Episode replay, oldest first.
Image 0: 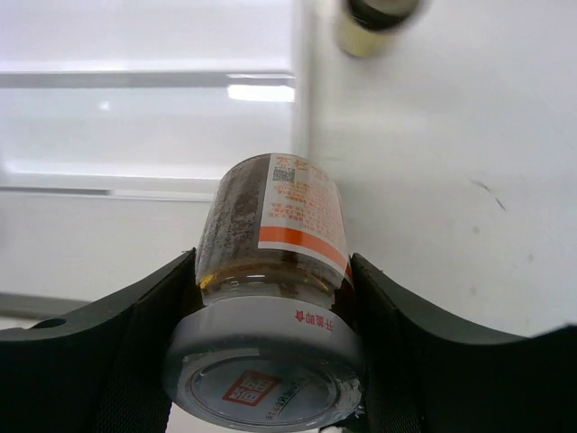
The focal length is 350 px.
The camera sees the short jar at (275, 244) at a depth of 10.8 cm.
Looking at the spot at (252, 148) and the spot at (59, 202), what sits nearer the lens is the spot at (252, 148).
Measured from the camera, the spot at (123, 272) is 33.7 cm away.
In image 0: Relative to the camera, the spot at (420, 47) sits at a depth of 24.0 cm.
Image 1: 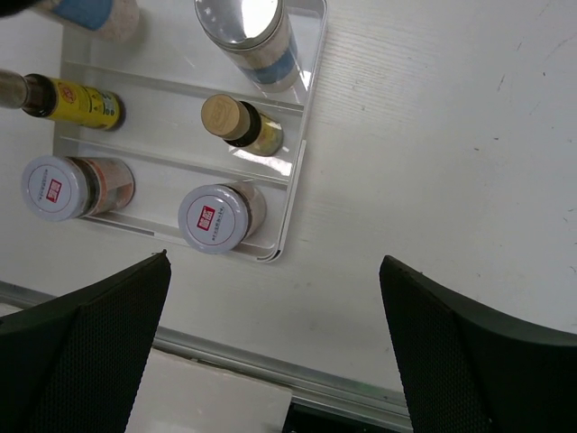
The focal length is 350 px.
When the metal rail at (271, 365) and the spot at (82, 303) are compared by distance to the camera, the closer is the spot at (82, 303).
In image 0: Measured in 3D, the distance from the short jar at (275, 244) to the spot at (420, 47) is 20.5 cm.
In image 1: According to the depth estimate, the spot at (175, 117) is 39.6 cm from the camera.
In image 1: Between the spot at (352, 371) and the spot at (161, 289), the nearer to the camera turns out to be the spot at (161, 289).
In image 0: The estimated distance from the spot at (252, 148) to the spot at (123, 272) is 18.0 cm.
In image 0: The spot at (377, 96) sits 25.4 cm from the camera.
